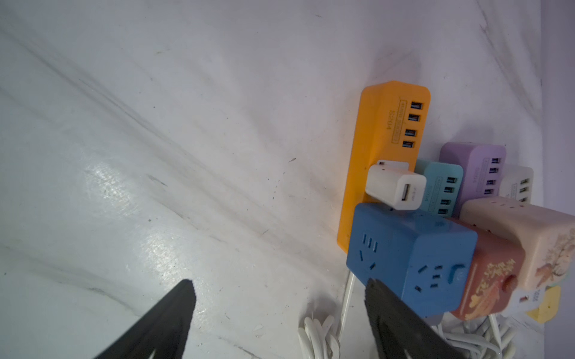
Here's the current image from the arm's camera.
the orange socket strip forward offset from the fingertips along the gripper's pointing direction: 0.10 m.
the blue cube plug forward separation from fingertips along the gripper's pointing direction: 0.03 m.
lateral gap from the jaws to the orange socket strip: Right: 0.08 m.
